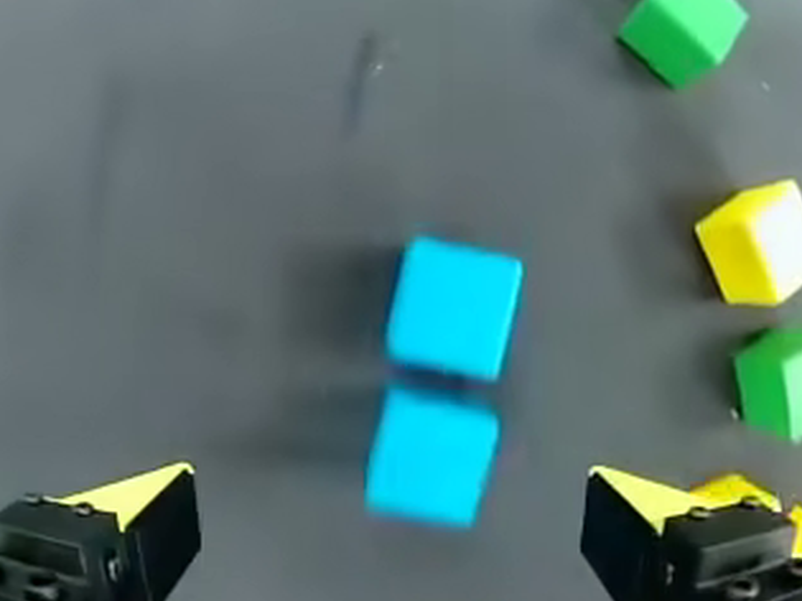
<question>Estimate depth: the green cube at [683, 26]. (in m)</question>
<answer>0.136 m</answer>
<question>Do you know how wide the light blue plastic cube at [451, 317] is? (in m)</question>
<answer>0.031 m</answer>
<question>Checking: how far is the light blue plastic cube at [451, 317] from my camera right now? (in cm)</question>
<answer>13.8 cm</answer>
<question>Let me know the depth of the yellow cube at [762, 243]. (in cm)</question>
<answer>13.5 cm</answer>
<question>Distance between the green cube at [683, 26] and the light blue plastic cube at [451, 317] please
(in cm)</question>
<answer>11.6 cm</answer>
